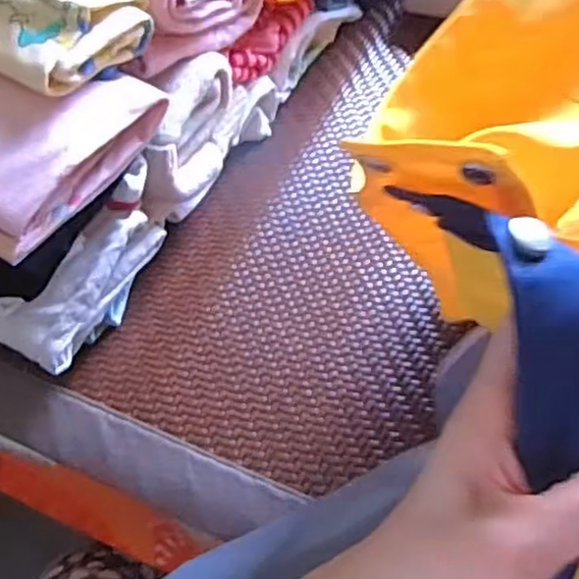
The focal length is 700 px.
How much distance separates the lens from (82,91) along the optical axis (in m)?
0.41

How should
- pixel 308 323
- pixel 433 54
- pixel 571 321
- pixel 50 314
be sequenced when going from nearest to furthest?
pixel 571 321 < pixel 433 54 < pixel 50 314 < pixel 308 323

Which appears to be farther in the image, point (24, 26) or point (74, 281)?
point (74, 281)

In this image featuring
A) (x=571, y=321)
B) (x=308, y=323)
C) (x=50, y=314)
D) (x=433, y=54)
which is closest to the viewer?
(x=571, y=321)

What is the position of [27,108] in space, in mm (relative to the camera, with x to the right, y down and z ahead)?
(-147, -101, 397)

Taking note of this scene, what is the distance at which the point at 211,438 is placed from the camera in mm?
446

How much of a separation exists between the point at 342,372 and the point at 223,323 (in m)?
0.09

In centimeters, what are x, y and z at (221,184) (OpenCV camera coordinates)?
(-5.5, -8.4, 56.7)

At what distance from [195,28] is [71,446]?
0.930 ft

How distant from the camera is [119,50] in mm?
417

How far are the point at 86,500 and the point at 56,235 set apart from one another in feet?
0.95

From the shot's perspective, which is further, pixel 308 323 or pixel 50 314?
pixel 308 323

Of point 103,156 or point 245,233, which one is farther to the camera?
point 245,233

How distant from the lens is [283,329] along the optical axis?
49.0cm

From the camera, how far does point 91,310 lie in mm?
452

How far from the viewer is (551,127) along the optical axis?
38.2cm

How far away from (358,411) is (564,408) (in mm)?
235

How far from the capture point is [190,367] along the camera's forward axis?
47.0 cm

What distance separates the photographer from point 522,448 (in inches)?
9.09

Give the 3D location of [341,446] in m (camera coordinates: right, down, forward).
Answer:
(0.032, 0.100, 0.441)

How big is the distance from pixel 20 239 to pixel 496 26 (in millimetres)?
282

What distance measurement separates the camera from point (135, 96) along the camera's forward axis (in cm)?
42.0
